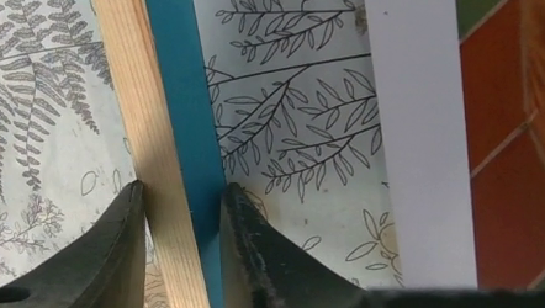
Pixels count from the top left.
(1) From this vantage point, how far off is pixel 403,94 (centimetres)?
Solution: About 12.1 centimetres.
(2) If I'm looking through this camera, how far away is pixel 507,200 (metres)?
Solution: About 0.120 metres.
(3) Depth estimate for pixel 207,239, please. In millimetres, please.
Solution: About 148 millimetres.
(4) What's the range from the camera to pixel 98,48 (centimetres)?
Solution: Pixel 98,48 sits about 14.8 centimetres away.
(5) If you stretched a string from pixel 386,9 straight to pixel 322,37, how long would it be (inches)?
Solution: Roughly 0.7 inches.
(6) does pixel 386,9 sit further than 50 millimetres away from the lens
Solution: yep
